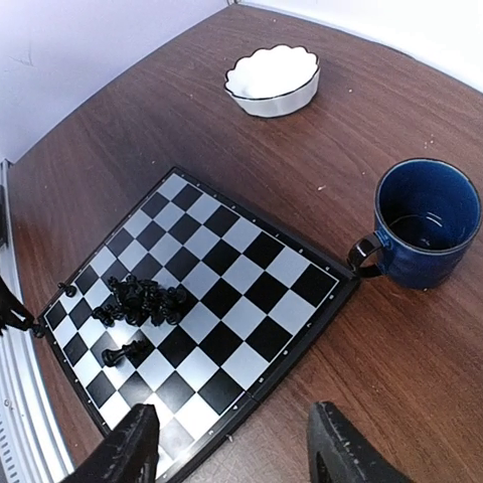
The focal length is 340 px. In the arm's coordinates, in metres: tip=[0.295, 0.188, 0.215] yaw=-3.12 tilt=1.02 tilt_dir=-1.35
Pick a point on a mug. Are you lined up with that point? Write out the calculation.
Mug: at (427, 201)
Going straight down, the gripper lands at: (309, 426)
Gap right in the picture ~ 0.138 m
Gap up in the picture ~ 0.173 m
Picture right, in the arm's axes = (cos(yaw), sin(yaw)) = (cos(-3.12), sin(-3.12)) = (-1.000, -0.022)
Picture up, in the arm's axes = (-sin(yaw), cos(yaw)) = (0.022, -1.000)
Move = gap right * picture right + gap up * picture up = 0.138 * (-1.000, -0.022) + 0.173 * (0.022, -1.000) = (-0.134, -0.176) m
Target = tip + move = (0.295, 0.188) + (-0.134, -0.176) = (0.161, 0.012) m
Length of the move = sqrt((-0.134)**2 + (-0.176)**2) = 0.221 m
Lined up (within 0.02 m)? 0.221 >= 0.02, so no
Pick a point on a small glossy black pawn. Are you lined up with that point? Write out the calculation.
Small glossy black pawn: at (71, 291)
Going straight down, the gripper lands at: (309, 426)
Gap right in the picture ~ -0.269 m
Gap up in the picture ~ 0.158 m
Picture right, in the arm's axes = (cos(yaw), sin(yaw)) = (cos(-3.12), sin(-3.12)) = (-1.000, -0.022)
Picture up, in the arm's axes = (-sin(yaw), cos(yaw)) = (0.022, -1.000)
Move = gap right * picture right + gap up * picture up = -0.269 * (-1.000, -0.022) + 0.158 * (0.022, -1.000) = (0.272, -0.152) m
Target = tip + move = (0.295, 0.188) + (0.272, -0.152) = (0.567, 0.036) m
Length of the move = sqrt(0.272**2 + (-0.152)**2) = 0.312 m
Lined up (within 0.02 m)? 0.312 >= 0.02, so no
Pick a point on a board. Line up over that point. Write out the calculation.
Board: at (266, 292)
Going straight down, the gripper lands at: (309, 426)
Gap right in the picture ~ -0.027 m
Gap up in the picture ~ 0.125 m
Picture right, in the arm's axes = (cos(yaw), sin(yaw)) = (cos(-3.12), sin(-3.12)) = (-1.000, -0.022)
Picture up, in the arm's axes = (-sin(yaw), cos(yaw)) = (0.022, -1.000)
Move = gap right * picture right + gap up * picture up = -0.027 * (-1.000, -0.022) + 0.125 * (0.022, -1.000) = (0.030, -0.124) m
Target = tip + move = (0.295, 0.188) + (0.030, -0.124) = (0.325, 0.064) m
Length of the move = sqrt(0.030**2 + (-0.124)**2) = 0.128 m
Already lined up (within 0.02 m)? 0.128 >= 0.02, so no
